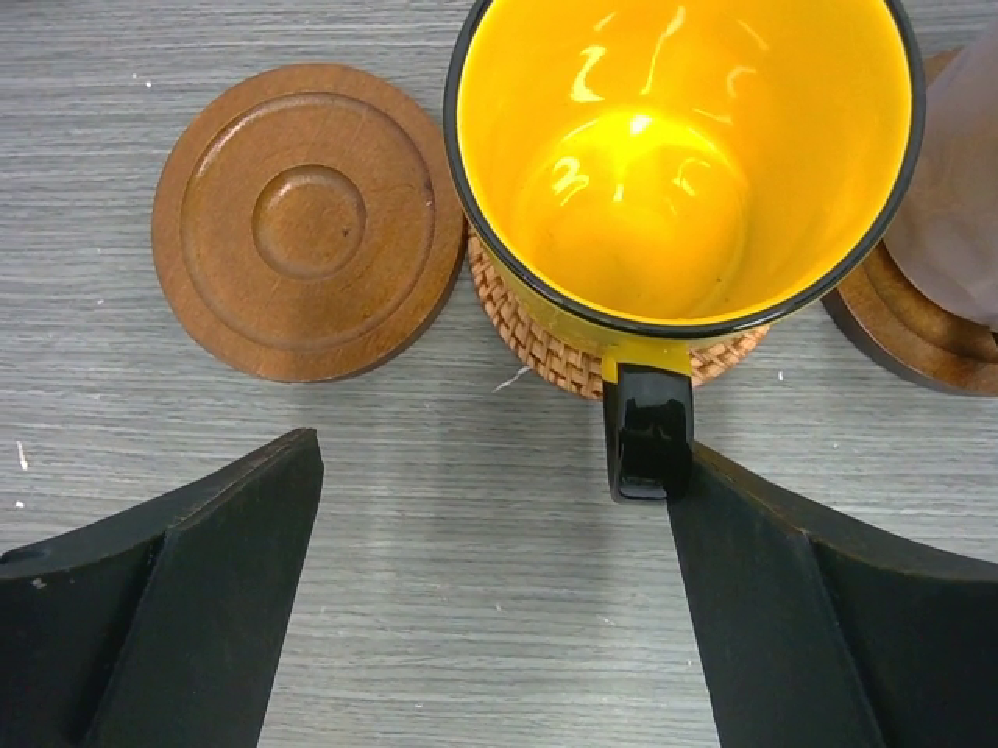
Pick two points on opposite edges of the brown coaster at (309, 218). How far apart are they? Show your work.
Real size ≈ 10.9 cm
Opposite edges: (265, 74), (345, 377)
Apparent size = sqrt((345 - 265)^2 + (377 - 74)^2) = 313 px
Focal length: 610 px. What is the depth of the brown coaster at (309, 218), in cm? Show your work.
Depth = focal length * real size / apparent size = 610 * 10.9 / 313 = 21.2 cm
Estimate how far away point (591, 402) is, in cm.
20.3
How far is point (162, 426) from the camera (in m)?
0.216
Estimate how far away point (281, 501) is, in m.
0.122
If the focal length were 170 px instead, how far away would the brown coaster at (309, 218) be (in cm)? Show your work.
Depth = focal length * real size / apparent size = 170 * 10.9 / 313 = 5.9 cm
